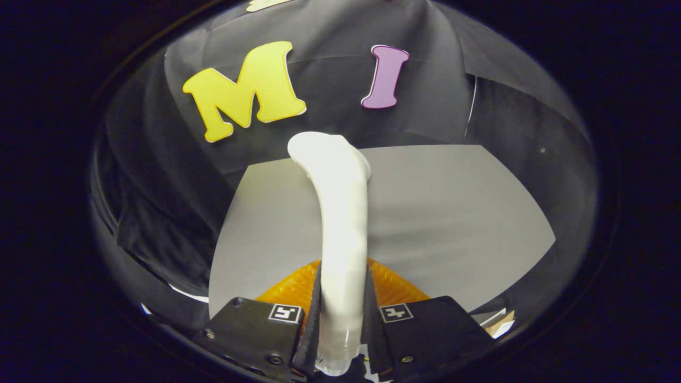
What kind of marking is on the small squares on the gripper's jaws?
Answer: Black-and-white square tag patterns
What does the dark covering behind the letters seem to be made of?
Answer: Black fabric
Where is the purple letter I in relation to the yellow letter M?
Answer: The purple letter I is to the right of the yellow letter M.
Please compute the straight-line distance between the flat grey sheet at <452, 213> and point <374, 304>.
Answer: 0.142 m
